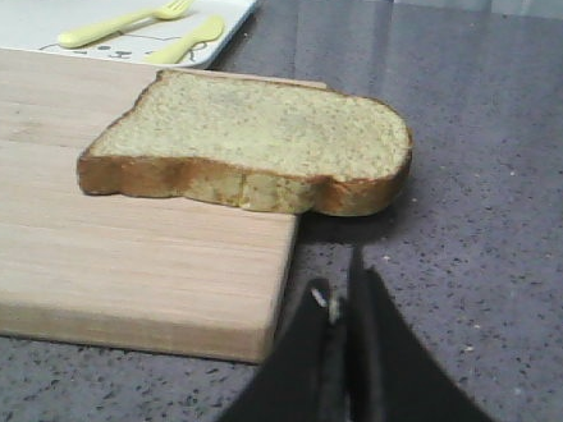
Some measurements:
> How far forward until the jaws are level with the bread at (x=253, y=143)? [cm]
about 17.4 cm
> I'm aiming for the bread at (x=253, y=143): left or right from here?
left
